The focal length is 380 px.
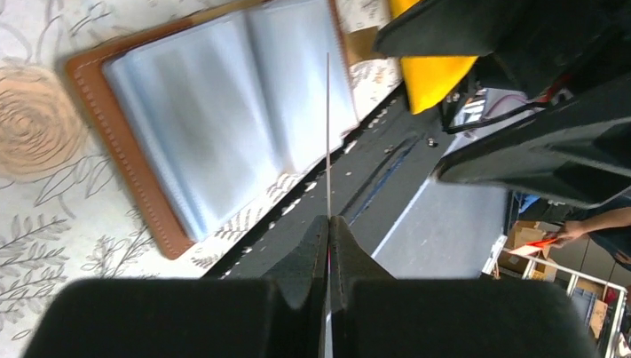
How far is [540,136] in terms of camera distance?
0.414 feet

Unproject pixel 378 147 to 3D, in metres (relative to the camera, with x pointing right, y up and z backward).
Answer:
(0.055, 0.028, -0.330)

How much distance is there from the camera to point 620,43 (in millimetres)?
151

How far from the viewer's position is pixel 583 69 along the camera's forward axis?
16.5 cm

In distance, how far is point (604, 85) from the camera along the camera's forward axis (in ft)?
0.400

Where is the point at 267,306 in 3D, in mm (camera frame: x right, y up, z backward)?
(-4, -11, -34)

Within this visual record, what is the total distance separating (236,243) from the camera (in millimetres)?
234

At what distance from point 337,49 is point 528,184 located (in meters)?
0.143

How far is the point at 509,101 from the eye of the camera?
0.532 m

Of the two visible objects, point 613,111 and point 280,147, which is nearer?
point 613,111

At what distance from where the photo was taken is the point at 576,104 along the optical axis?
0.123 metres

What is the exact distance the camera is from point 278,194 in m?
0.250

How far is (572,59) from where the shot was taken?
0.163 m

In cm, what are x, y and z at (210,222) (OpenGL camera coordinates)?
(-5.3, -2.2, -19.8)

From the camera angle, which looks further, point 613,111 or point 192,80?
point 192,80

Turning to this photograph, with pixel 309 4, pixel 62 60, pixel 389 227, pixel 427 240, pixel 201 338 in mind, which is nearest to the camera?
pixel 201 338

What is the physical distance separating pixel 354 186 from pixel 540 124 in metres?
0.196

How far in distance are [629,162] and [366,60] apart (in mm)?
176

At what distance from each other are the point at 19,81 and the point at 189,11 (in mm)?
73

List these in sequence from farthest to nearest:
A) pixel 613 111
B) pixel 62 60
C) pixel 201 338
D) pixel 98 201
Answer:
1. pixel 98 201
2. pixel 62 60
3. pixel 613 111
4. pixel 201 338

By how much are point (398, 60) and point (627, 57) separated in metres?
0.186

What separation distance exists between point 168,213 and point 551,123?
167mm

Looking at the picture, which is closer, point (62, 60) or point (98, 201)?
point (62, 60)
